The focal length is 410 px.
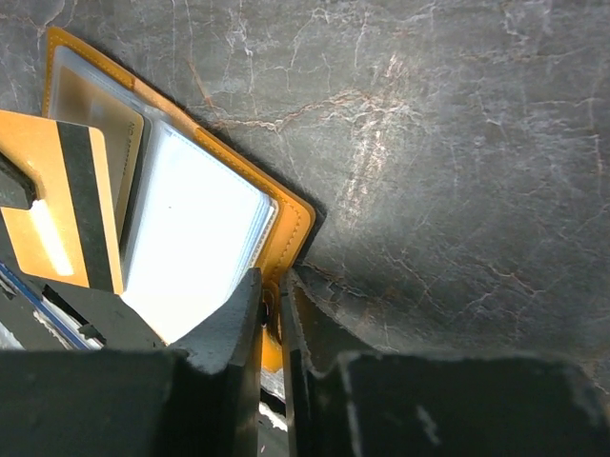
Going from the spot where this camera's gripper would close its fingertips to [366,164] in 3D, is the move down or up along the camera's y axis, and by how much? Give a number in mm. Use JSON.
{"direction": "up", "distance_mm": 37}

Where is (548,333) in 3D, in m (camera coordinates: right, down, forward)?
(0.064, 0.028, 0.112)

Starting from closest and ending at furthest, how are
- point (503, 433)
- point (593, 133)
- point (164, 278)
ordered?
point (503, 433) → point (593, 133) → point (164, 278)

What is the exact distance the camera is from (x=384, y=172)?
125 mm

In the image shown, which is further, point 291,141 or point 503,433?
point 291,141

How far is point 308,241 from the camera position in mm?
145

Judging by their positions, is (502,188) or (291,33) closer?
(502,188)

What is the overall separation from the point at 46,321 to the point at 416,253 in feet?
0.850

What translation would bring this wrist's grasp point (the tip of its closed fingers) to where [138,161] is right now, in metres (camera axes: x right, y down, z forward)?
(-0.058, -0.045, 0.019)

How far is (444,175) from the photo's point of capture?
11.7cm

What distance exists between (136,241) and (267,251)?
72 millimetres

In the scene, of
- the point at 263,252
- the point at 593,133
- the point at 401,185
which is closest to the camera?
the point at 593,133

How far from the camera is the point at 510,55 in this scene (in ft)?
0.337

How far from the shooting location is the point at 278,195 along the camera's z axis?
14.1 cm

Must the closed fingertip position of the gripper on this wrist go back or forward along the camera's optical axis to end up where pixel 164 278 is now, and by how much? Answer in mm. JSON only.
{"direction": "forward", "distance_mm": 30}

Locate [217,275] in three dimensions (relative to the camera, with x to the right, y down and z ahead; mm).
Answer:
(-35, 19, 161)

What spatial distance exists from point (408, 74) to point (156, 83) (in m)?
0.105

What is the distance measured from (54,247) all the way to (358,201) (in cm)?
13.9

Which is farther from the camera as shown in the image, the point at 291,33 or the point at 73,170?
the point at 73,170

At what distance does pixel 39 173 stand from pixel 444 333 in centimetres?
16.2

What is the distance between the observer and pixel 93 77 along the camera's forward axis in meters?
0.169

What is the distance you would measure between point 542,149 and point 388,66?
0.046 meters

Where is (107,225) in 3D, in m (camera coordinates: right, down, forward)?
(-0.084, -0.001, 0.169)

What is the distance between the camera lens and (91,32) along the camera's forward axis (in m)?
0.182

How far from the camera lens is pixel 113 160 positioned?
175mm

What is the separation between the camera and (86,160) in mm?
153

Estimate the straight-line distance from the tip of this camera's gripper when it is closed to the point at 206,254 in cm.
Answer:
3.1
